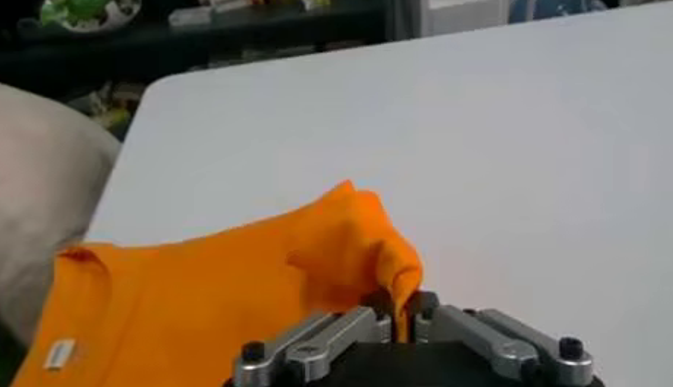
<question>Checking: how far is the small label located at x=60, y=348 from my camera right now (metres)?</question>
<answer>0.305 m.</answer>
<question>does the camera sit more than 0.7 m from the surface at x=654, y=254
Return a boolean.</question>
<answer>False</answer>
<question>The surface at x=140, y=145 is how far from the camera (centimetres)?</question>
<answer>47.6 cm.</answer>
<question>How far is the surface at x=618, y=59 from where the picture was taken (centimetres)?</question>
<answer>47.4 cm.</answer>
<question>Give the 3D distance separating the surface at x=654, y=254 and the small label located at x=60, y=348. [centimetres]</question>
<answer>37.8 cm.</answer>
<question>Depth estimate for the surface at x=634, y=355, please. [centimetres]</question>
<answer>25.2 cm.</answer>
